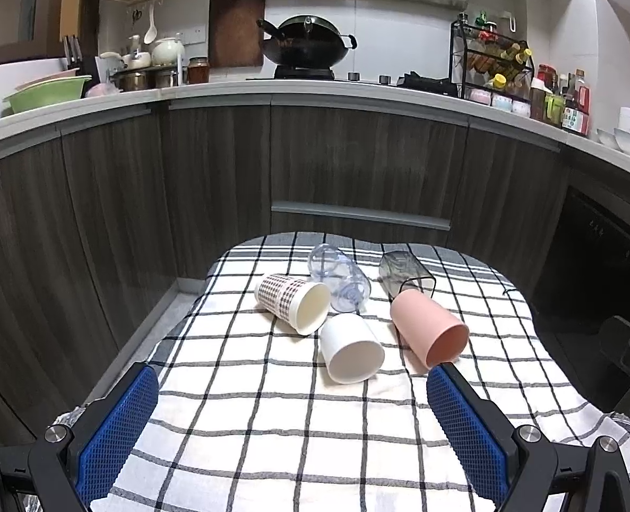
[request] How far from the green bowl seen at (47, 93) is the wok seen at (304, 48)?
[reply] Somewhere around 85.8 centimetres.
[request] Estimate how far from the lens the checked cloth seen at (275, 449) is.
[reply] The camera is 27.9 centimetres from the checked cloth seen at (275, 449).
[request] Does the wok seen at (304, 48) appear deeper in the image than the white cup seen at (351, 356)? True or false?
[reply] true
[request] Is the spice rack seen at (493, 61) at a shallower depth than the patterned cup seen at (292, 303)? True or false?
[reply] false
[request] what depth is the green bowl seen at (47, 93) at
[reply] It's 65.6 centimetres away.
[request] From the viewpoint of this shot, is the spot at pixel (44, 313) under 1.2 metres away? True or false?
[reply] true
